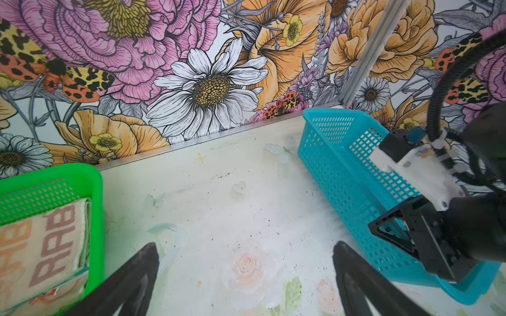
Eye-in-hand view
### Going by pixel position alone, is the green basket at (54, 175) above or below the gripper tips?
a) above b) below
a

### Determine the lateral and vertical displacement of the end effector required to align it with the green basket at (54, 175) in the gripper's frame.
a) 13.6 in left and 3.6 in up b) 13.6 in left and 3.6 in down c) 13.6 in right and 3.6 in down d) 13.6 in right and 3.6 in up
b

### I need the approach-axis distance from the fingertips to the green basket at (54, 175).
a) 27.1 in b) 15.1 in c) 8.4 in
c

